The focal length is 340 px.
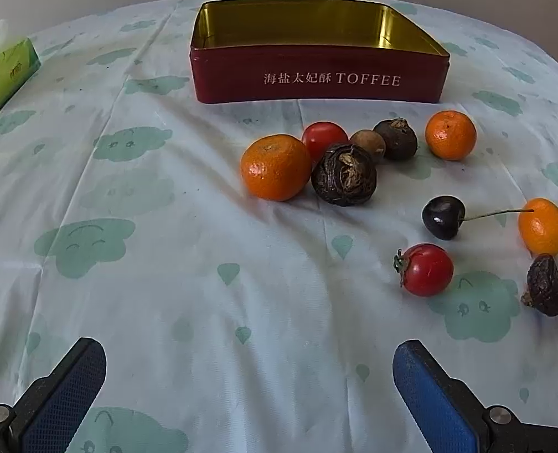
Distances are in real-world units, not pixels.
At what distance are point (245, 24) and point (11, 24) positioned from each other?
750 millimetres

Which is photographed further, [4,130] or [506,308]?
[4,130]

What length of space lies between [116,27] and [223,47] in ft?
1.20

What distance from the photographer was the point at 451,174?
0.756ft

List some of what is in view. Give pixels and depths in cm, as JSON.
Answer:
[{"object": "empty red toffee tin", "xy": [319, 79], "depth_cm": 26.9}, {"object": "red tomato", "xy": [424, 269], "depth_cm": 15.6}, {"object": "large orange", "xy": [275, 166], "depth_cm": 18.6}, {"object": "black cherry", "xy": [443, 216], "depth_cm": 18.2}]

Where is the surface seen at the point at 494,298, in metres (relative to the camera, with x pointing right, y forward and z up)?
(0.128, 0.168, -0.040)

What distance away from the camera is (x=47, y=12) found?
580 mm

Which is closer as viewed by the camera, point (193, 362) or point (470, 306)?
point (193, 362)

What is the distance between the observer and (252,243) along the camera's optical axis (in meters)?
0.19

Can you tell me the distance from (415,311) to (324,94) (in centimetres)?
19.8

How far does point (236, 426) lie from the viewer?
0.417 feet

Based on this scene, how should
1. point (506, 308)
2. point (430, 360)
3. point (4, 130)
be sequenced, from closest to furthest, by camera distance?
1. point (430, 360)
2. point (506, 308)
3. point (4, 130)

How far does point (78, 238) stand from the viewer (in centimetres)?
18.7

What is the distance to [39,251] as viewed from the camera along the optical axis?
17.8 cm

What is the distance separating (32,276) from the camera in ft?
0.55

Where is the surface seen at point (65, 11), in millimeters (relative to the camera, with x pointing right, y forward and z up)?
(-508, 593, 544)

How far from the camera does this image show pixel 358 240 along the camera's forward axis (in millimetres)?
189

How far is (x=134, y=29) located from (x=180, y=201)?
1.330ft
